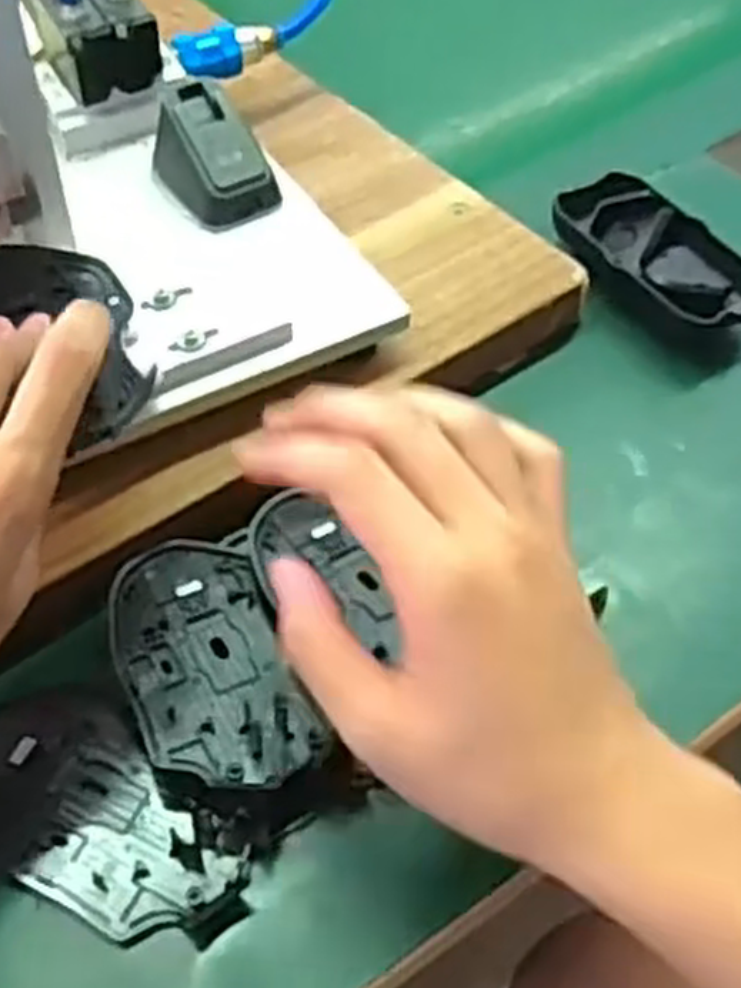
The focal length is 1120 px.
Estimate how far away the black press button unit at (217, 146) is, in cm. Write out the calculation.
Edges: (165, 89), (259, 217)
Actual span ≈ 7.4 cm
Span in the image = √((259 - 165)² + (217 - 89)²) = 159 px
Depth = focal length × actual span / span in the image = 1120 × 7.4 / 159 = 52.1 cm
